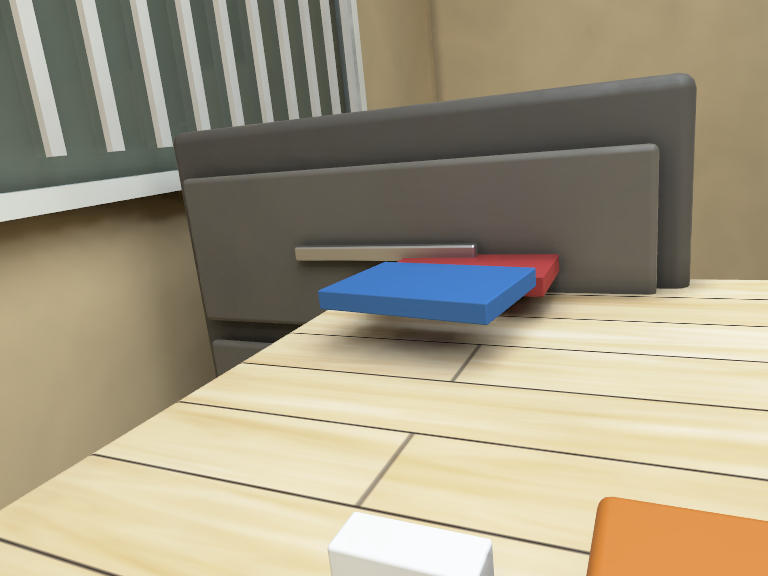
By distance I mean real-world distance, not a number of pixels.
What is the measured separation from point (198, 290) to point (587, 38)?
6.594 feet

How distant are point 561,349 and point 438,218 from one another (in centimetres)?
30.9

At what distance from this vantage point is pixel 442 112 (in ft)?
2.74

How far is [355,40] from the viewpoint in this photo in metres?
1.93

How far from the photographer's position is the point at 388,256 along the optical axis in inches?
34.50

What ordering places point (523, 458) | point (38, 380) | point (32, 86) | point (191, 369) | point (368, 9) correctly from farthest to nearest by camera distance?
point (368, 9) > point (191, 369) > point (38, 380) > point (32, 86) > point (523, 458)

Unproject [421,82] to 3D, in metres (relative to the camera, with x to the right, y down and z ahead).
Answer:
(0.169, -0.924, 2.642)

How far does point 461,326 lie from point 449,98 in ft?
7.56

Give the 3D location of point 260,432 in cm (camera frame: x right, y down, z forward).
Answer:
(-10.4, 12.2, 49.7)

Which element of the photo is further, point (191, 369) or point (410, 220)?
point (191, 369)

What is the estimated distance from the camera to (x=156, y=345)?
1273 millimetres

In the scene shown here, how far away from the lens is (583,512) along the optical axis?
357 mm

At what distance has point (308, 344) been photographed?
0.70 m

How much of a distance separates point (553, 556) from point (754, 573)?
135 millimetres

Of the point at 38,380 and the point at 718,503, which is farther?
the point at 38,380

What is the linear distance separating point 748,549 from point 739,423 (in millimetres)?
260

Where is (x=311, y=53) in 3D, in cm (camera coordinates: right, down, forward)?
(-20.9, -67.5, 169.1)

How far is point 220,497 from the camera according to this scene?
1.345 feet

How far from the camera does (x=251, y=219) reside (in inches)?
38.84

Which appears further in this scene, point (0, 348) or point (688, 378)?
point (0, 348)

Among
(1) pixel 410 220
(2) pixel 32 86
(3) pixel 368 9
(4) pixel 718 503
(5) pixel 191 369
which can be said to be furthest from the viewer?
(3) pixel 368 9

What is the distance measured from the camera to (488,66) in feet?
8.81

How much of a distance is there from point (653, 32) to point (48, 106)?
2.29m
